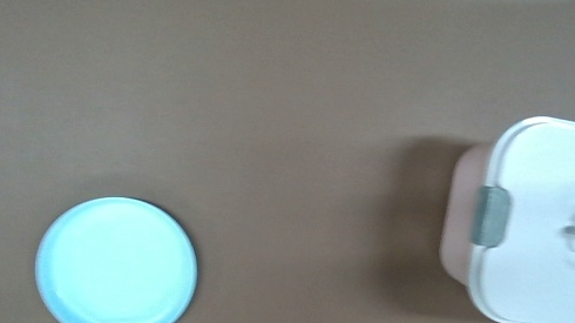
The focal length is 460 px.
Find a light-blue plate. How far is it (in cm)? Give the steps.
Location: (116, 273)
Endpoints: (35, 270), (196, 270)
Apparent size = 196 − 35 = 161 px
Real size ≈ 19.1 cm
Depth = focal length × real size ÷ apparent size = 460 × 19.1 ÷ 161 = 54.6 cm
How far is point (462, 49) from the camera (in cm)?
62.6
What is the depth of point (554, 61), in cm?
65.3
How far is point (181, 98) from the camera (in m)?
0.57
